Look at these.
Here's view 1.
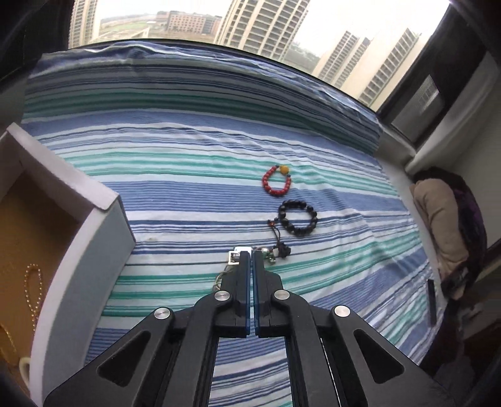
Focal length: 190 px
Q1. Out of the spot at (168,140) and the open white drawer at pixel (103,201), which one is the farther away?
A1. spot at (168,140)

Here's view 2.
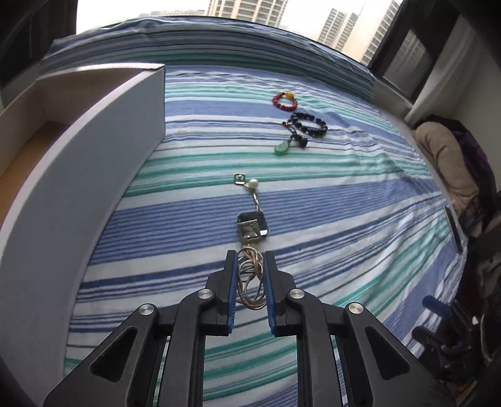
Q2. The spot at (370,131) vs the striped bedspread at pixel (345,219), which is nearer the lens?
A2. striped bedspread at pixel (345,219)

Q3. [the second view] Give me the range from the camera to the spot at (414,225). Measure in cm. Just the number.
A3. 27

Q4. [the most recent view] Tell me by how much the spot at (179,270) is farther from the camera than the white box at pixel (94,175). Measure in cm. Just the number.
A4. 4

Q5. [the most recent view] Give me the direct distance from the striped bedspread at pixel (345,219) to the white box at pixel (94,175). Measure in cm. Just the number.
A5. 27

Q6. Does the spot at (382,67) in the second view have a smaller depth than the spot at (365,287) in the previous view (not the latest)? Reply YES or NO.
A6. NO

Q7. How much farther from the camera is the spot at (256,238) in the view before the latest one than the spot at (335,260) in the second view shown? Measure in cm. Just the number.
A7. 8

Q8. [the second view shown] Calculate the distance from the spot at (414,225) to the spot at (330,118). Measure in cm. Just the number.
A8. 29

